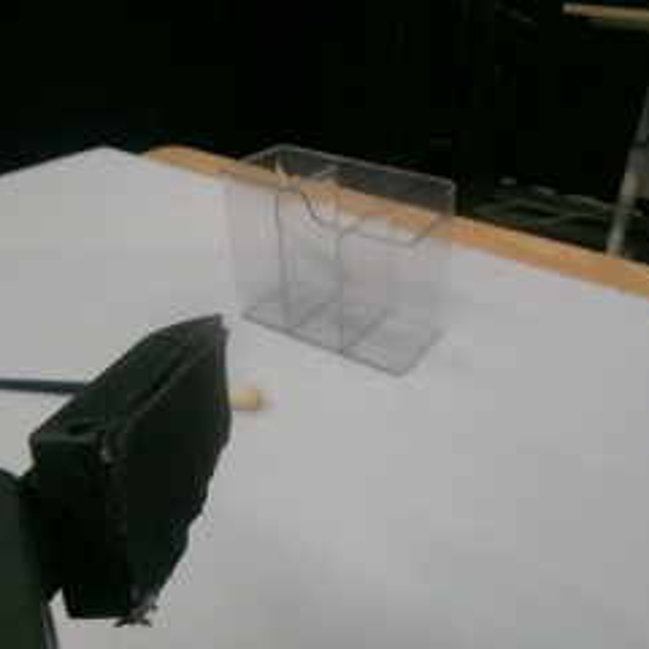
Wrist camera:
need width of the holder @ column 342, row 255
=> 5.3 inches
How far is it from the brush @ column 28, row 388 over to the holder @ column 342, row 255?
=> 7.5 inches
